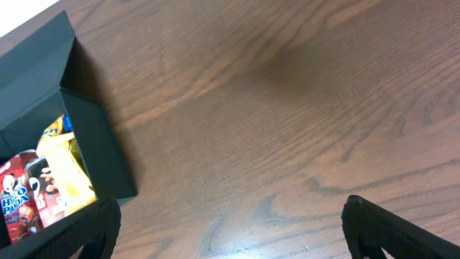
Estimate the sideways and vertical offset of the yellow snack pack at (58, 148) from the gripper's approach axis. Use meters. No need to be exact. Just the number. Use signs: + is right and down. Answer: [-0.24, 0.09]
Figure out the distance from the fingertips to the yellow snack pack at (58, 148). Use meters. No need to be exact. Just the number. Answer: 0.32
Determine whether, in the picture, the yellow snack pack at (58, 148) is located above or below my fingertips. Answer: above
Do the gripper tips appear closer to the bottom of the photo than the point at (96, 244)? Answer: no
